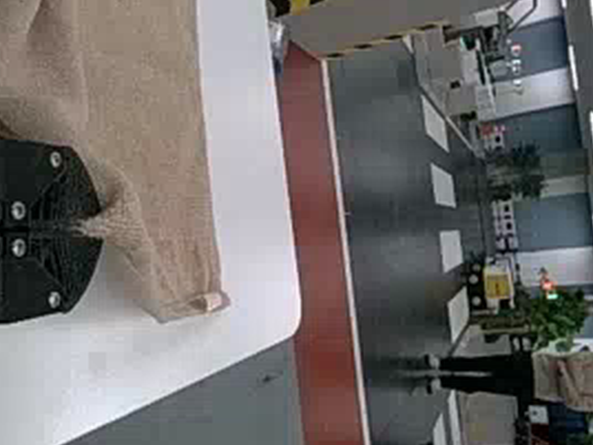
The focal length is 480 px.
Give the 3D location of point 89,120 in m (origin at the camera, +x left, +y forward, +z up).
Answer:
(0.146, 0.328, 0.072)

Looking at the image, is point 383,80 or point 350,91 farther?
point 383,80

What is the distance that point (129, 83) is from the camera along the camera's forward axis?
0.368 m

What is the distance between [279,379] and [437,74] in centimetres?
588.3

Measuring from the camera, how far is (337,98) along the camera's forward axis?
3.396 meters

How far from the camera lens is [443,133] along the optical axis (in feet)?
26.593

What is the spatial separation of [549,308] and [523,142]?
700.1 centimetres

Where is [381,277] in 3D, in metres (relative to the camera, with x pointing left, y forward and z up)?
(-0.663, 3.852, -0.438)

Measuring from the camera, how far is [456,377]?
480.4 cm

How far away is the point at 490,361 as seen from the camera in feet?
15.371

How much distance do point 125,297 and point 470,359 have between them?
16.352 ft

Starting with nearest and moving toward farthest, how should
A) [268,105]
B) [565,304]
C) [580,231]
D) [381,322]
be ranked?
[268,105], [381,322], [565,304], [580,231]

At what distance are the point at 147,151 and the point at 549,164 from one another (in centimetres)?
1512.0

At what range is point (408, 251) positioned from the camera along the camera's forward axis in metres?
4.822

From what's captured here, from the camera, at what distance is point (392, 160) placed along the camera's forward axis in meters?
4.710

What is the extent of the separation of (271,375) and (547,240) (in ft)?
45.103

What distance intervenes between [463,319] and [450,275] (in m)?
1.031

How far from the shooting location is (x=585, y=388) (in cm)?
418.4

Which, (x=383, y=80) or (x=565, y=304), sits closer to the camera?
(x=383, y=80)

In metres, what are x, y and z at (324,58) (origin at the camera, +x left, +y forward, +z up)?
(-0.169, 3.080, 1.042)

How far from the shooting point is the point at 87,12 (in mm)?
337

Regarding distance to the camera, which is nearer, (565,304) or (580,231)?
(565,304)

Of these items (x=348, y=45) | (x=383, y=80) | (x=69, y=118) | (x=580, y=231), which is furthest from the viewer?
(x=580, y=231)
